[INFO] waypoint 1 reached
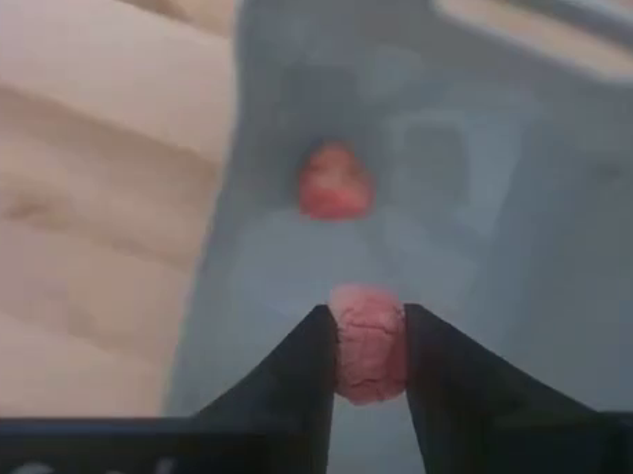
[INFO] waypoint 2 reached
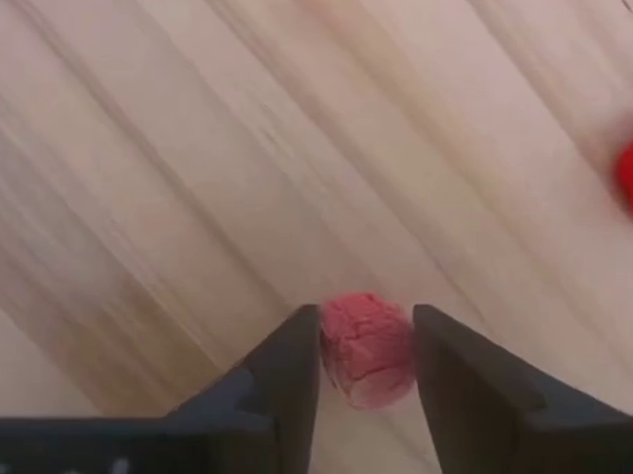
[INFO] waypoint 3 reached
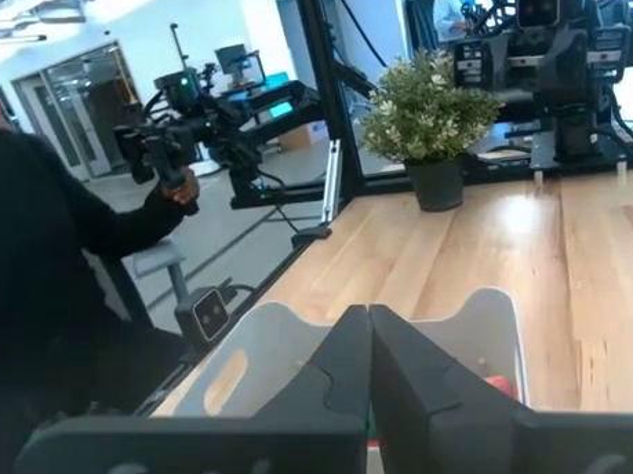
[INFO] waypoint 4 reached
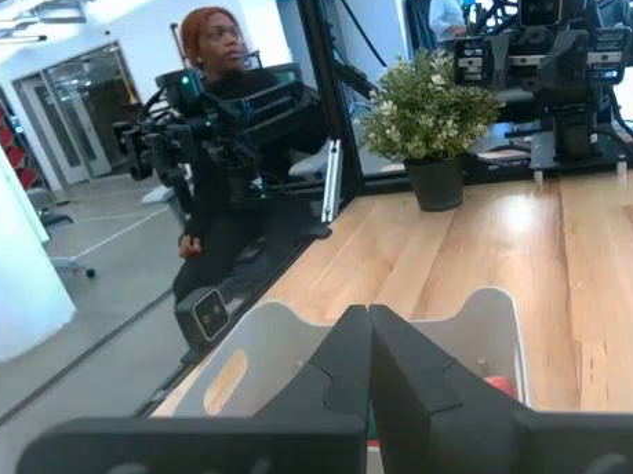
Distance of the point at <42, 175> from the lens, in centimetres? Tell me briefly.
About 491.5 centimetres.

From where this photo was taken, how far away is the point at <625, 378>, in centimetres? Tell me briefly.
Looks like 29.5 centimetres.

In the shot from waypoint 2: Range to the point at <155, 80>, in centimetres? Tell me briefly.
Looks like 11.4 centimetres.

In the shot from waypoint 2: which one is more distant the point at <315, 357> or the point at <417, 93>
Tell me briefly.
Farther: the point at <417, 93>

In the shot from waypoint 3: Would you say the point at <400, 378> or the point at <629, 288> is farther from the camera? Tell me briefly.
The point at <629, 288>, I'd say.

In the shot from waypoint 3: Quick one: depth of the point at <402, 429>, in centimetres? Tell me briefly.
About 7.3 centimetres from the camera.

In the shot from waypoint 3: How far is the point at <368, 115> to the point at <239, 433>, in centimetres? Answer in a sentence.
I'd say 60.6 centimetres.

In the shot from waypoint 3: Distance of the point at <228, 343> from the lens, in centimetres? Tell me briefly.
Looks like 32.8 centimetres.

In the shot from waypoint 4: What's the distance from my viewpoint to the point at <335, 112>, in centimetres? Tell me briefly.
Roughly 74.2 centimetres.

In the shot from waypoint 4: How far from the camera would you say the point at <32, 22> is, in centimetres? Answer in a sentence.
The camera is 452.5 centimetres from the point at <32, 22>.

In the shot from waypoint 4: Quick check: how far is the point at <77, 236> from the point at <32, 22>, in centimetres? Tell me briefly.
~228.3 centimetres

